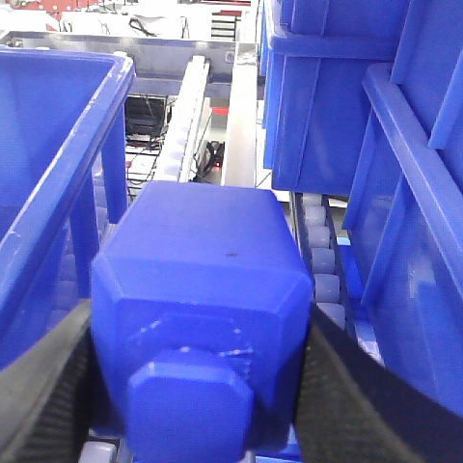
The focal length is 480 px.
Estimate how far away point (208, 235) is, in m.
0.11
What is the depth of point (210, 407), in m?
0.09
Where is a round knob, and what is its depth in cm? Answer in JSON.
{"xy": [201, 309], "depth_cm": 8.9}
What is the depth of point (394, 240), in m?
0.36
